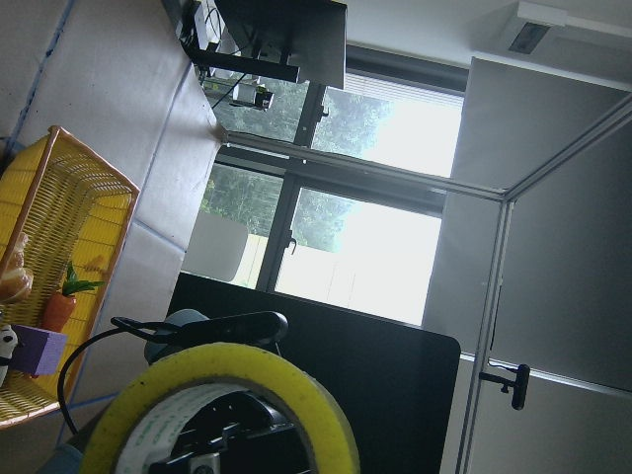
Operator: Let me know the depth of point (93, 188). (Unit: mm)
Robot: 791 millimetres
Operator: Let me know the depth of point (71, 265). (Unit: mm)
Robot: 777 millimetres
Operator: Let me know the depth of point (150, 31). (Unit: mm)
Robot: 894 millimetres
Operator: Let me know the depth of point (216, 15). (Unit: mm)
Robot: 1423 millimetres
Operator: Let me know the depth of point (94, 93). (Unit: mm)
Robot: 759 millimetres
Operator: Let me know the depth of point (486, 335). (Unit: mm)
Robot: 1357 millimetres
